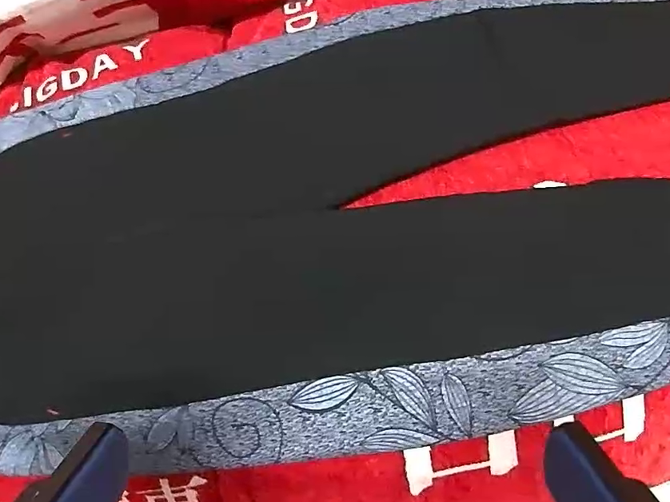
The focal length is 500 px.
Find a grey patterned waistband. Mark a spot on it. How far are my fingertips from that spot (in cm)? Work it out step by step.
Where the fingertips would meet: pixel (337, 423), depth ≈ 12.9 cm
Grey patterned waistband: pixel (424, 404), depth ≈ 31.2 cm
Forward = object depth - fingertip depth = 31.2 - 12.9 = 18.3 cm
Right of the fingertips ≈ 5.9 cm
Down from the fingertips ≈ 3.9 cm
Straight-line distance = √(forward² + right² + down²) = √(18.3² + 5.9² + 3.9²) = 19.6 cm
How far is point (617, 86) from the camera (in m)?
0.347
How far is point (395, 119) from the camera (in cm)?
36.4
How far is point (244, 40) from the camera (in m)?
0.445
